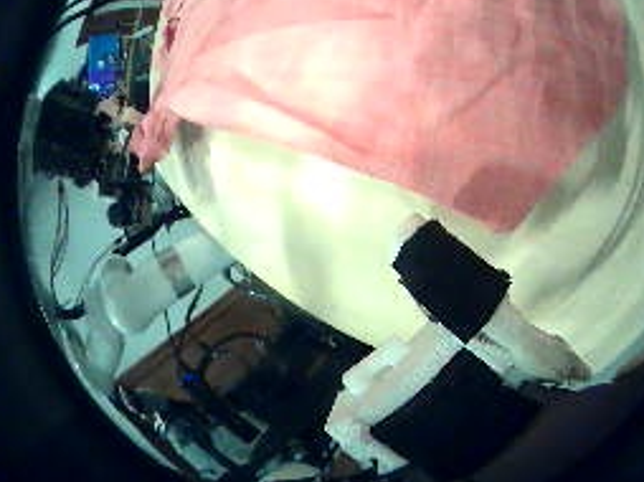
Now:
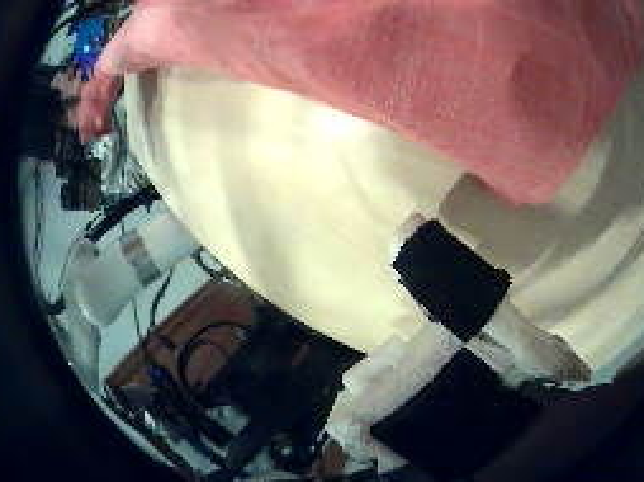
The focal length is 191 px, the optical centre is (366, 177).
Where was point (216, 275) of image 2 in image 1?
[243, 289]
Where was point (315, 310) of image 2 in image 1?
[347, 314]
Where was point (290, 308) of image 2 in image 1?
[324, 314]
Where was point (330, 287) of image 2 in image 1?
[363, 293]
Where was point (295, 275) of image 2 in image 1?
[335, 285]
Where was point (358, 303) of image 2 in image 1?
[384, 304]
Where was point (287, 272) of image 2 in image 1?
[328, 283]
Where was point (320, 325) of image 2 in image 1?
[349, 328]
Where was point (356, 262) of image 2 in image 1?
[384, 273]
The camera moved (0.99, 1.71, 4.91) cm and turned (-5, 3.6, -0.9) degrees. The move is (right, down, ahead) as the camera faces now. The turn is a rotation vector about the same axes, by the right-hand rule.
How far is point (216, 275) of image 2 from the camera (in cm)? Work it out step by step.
Match in image 1: (243, 289)
Lens distortion: too large to triangulate
Depth ≈ 34.3 cm
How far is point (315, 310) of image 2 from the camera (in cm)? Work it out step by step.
Match in image 1: (347, 314)
Lens distortion: too large to triangulate
Depth ≈ 14.2 cm
